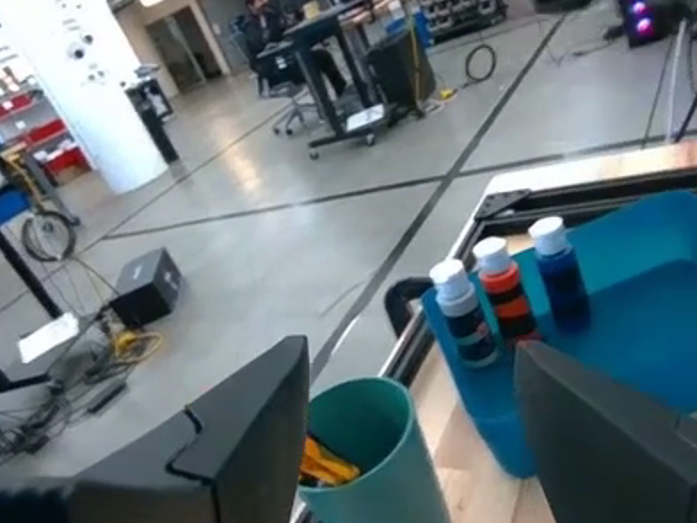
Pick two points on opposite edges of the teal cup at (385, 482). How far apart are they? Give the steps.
True span ≈ 7.4 cm
Edges: (309, 506), (433, 467)
Apparent span = √((433 − 309)² + (506 − 467)²) = 130 px
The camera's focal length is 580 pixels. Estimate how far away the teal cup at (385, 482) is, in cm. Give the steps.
Depth = focal length × true span ÷ apparent span = 580 × 7.4 ÷ 130 = 33.0 cm
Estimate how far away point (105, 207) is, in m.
5.753
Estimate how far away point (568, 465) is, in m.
0.085
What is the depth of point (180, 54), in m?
6.356
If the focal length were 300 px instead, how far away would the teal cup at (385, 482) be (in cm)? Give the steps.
Depth = focal length × true span ÷ apparent span = 300 × 7.4 ÷ 130 = 17.1 cm
